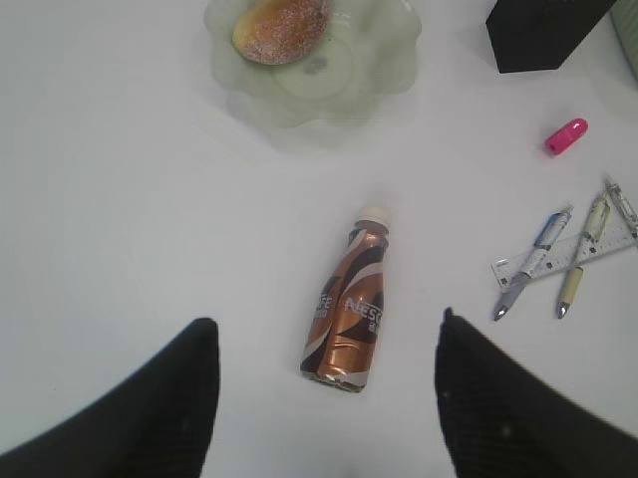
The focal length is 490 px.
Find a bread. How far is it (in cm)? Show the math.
Location: (277, 32)
Opposite edges: (233, 32), (324, 32)
Size in pixels = 324 - 233 = 91 px
Physical size ≈ 9.4 cm
Depth = focal length · physical size / size in pixels = 490 · 9.4 / 91 = 50.6 cm
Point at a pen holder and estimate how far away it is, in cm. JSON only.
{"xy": [534, 34], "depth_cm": 50.4}
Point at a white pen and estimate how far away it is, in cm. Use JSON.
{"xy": [556, 223], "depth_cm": 49.7}
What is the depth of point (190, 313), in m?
0.451
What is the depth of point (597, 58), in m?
0.574
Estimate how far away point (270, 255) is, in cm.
47.3
